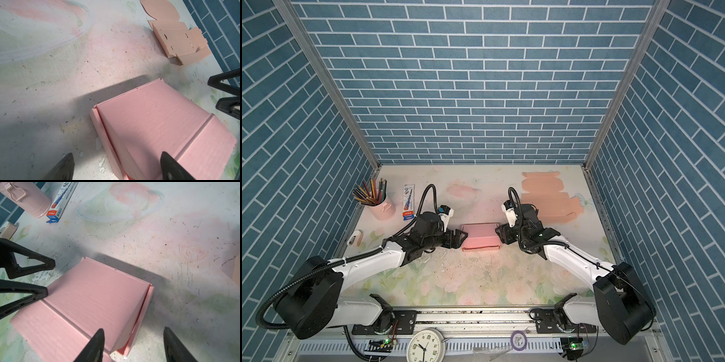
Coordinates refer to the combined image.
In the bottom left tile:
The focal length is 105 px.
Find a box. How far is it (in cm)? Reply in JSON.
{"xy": [93, 292], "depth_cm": 15.5}
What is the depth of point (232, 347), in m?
0.150
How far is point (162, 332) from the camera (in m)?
0.178
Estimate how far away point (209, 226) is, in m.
0.212
